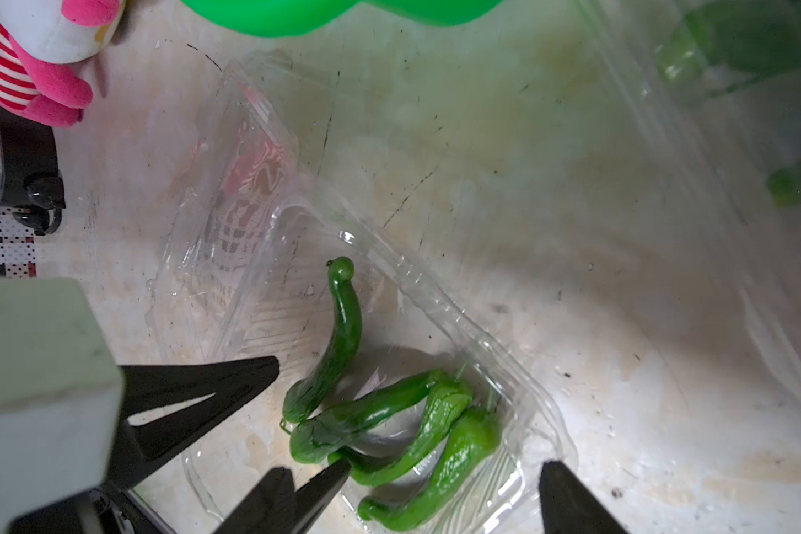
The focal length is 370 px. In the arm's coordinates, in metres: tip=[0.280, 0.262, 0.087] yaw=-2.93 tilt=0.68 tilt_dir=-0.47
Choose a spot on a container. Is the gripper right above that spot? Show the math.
Container: at (262, 224)
Spot straight below the gripper: (508, 402)
Gap right in the picture ≈ -0.159 m
Gap up in the picture ≈ 0.080 m
Picture right, in the arm's axes = (cos(yaw), sin(yaw)) = (cos(-2.93), sin(-2.93)) = (-0.978, -0.210)
Picture up, in the arm's axes = (-sin(yaw), cos(yaw)) = (0.210, -0.978)
Move = gap right × picture right + gap up × picture up = -0.159 × (-0.978, -0.210) + 0.080 × (0.210, -0.978) = (0.172, -0.045) m
Target = tip + move = (0.280, 0.262) + (0.172, -0.045) = (0.452, 0.217) m
Distance to move = √(0.172² + (-0.045)²) = 0.178 m
Lined up (within 0.02 m)? 0.178 ≥ 0.02, so no
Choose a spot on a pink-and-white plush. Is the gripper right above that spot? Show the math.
Pink-and-white plush: at (27, 17)
Spot straight below the gripper: (508, 402)
Gap right in the picture ≈ -0.309 m
Gap up in the picture ≈ 0.210 m
Picture right, in the arm's axes = (cos(yaw), sin(yaw)) = (cos(-2.93), sin(-2.93)) = (-0.978, -0.210)
Picture up, in the arm's axes = (-sin(yaw), cos(yaw)) = (0.210, -0.978)
Move = gap right × picture right + gap up × picture up = -0.309 × (-0.978, -0.210) + 0.210 × (0.210, -0.978) = (0.346, -0.140) m
Target = tip + move = (0.280, 0.262) + (0.346, -0.140) = (0.626, 0.122) m
Distance to move = √(0.346² + (-0.140)²) = 0.373 m
Lined up (within 0.02 m)? 0.373 ≥ 0.02, so no
